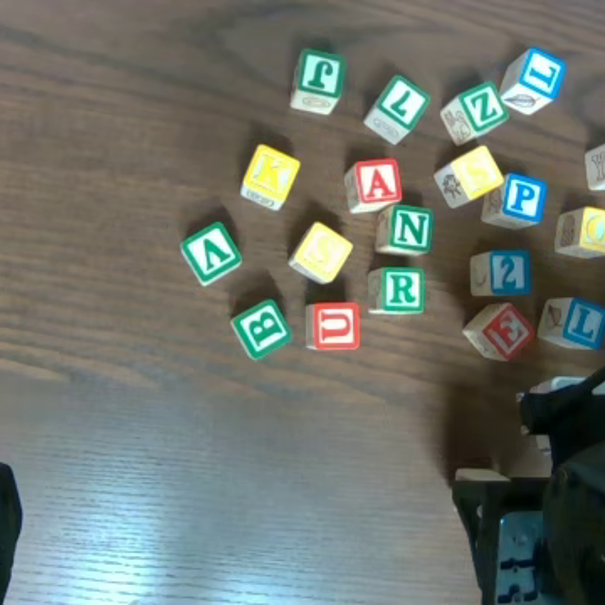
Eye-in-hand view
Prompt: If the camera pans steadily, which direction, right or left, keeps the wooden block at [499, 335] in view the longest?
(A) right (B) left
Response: A

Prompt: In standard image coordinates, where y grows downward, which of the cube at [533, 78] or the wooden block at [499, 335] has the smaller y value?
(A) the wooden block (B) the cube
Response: B

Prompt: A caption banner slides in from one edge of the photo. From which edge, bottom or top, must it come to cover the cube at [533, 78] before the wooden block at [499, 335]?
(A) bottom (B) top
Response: B

